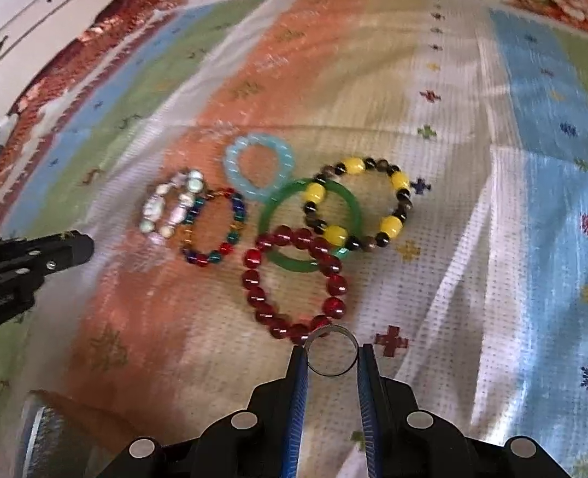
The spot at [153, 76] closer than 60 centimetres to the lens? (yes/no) Yes.
